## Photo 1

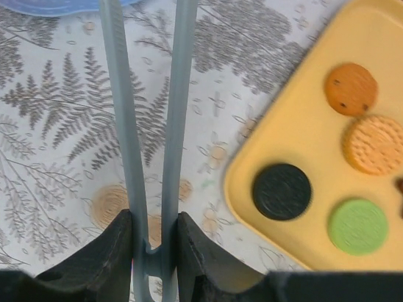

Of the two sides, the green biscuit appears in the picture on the right.
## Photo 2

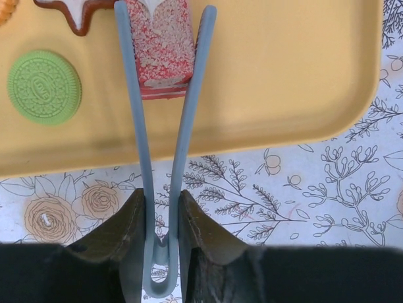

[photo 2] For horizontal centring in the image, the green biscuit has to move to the right.
